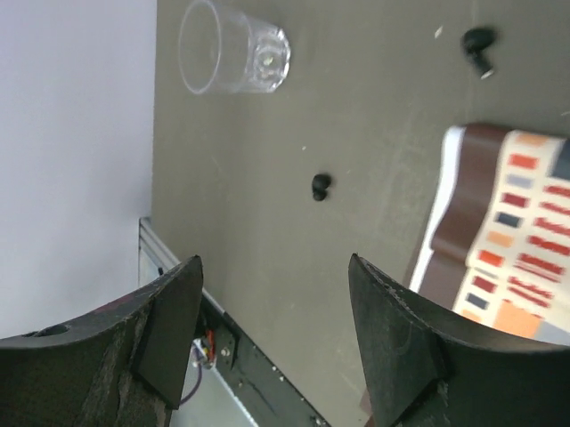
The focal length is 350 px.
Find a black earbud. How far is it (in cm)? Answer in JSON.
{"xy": [477, 39], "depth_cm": 22.0}
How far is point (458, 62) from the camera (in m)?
0.240
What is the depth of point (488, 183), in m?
0.231
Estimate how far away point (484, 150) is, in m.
0.223
